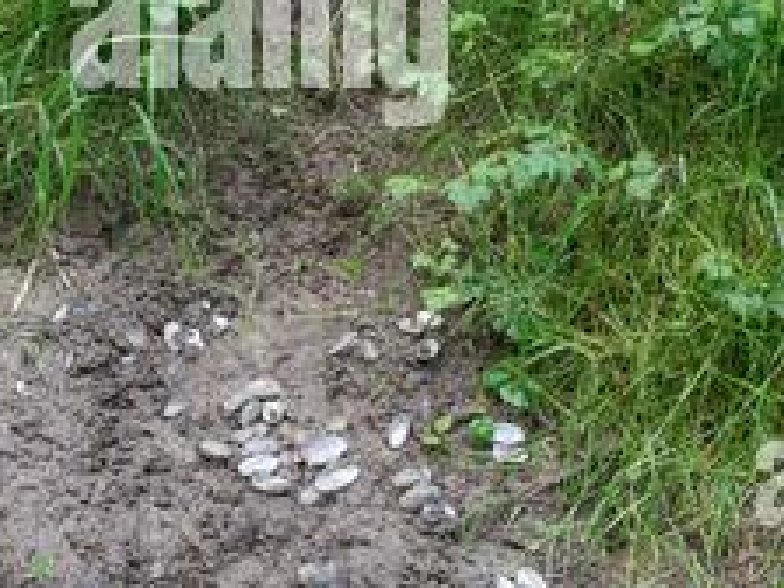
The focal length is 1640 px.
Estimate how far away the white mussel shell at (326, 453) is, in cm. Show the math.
Edges: (300, 451), (347, 451)
Actual size ≈ 8.4 cm
Size in pixels = 347 − 300 = 47 px
Distance from the camera = focal length × actual size ÷ size in pixels = 1640 × 8.4 ÷ 47 = 293.1 cm
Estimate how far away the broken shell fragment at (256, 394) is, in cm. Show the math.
Edges: (223, 404), (279, 384)
Actual size ≈ 11.1 cm
Size in pixels = √((279 − 223)² + (404 − 384)²) = 59 px
Distance from the camera = focal length × actual size ÷ size in pixels = 1640 × 11.1 ÷ 59 = 308.5 cm
